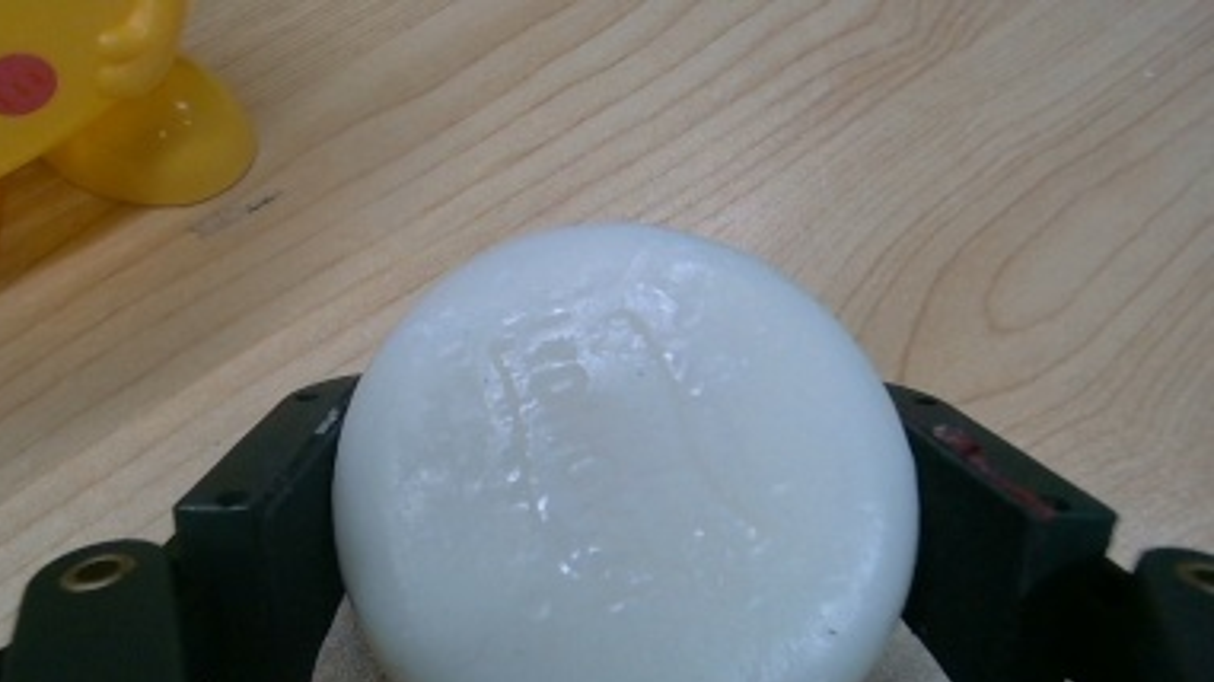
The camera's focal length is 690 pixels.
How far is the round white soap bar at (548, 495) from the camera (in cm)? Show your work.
Physical size ≈ 5.7 cm
Opposite edges: (336, 495), (912, 495)
Apparent size = 912 - 336 = 576 px
Depth = focal length × physical size / apparent size = 690 × 5.7 / 576 = 6.8 cm
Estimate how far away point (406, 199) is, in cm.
13.5
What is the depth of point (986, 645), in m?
0.067
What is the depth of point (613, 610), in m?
0.061
